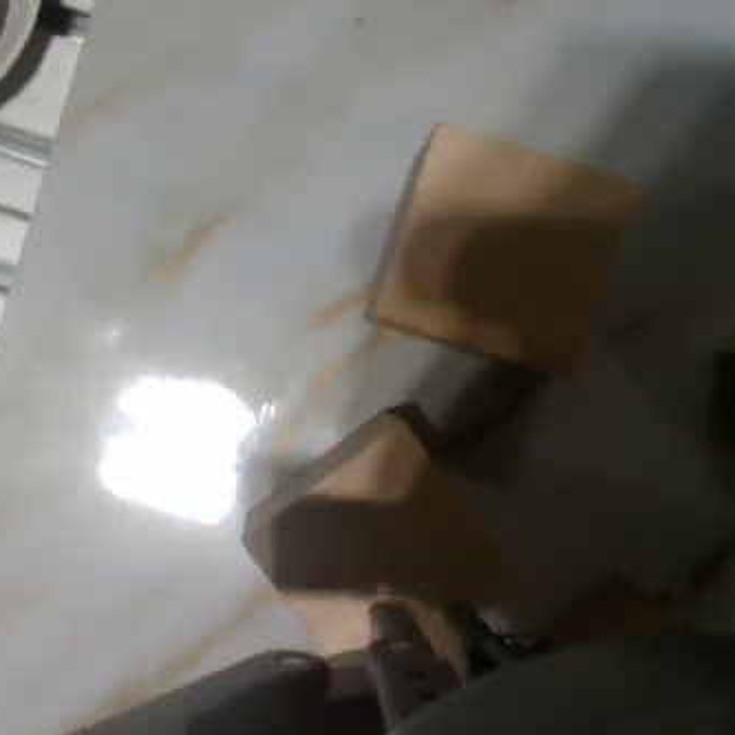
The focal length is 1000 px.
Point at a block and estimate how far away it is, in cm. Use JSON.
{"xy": [513, 217], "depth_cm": 28.6}
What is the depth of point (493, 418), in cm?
34.9
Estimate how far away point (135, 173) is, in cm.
34.9
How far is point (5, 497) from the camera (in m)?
0.357
